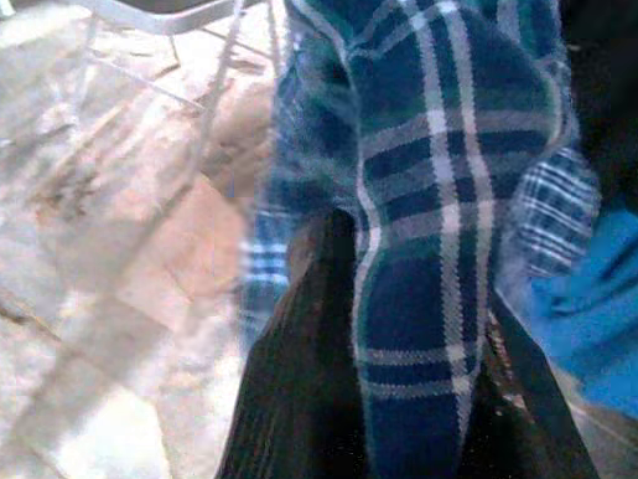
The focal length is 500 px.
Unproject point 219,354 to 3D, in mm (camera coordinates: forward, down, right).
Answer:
(952, 211, -183)

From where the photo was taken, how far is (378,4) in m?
0.07

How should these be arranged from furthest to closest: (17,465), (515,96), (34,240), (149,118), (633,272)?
(149,118), (34,240), (17,465), (633,272), (515,96)

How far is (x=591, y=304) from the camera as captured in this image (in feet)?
2.32

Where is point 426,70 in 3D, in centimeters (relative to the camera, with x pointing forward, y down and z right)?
(5.9, -2.0, 1.3)

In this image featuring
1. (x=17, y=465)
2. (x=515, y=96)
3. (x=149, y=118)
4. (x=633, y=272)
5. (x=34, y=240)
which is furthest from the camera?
(x=149, y=118)

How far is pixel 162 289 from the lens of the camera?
3.386ft

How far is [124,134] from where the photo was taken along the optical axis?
4.384 feet

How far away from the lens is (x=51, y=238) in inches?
43.04

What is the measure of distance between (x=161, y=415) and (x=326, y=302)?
2.947 feet

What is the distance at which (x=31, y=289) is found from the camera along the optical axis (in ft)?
3.31

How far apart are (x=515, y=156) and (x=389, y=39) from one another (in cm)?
2.2

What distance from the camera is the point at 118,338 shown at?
0.96m

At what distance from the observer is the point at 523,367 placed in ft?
0.20

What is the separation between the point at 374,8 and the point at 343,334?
0.143 feet

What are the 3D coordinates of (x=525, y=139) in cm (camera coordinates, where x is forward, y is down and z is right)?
(5.9, -1.2, 2.5)

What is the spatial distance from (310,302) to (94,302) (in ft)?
3.41

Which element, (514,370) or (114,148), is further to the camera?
(114,148)

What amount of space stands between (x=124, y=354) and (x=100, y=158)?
56.0cm

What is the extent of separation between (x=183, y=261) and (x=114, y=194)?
0.881 ft

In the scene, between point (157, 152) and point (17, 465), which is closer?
point (17, 465)

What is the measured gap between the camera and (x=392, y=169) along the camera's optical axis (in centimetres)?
6.0
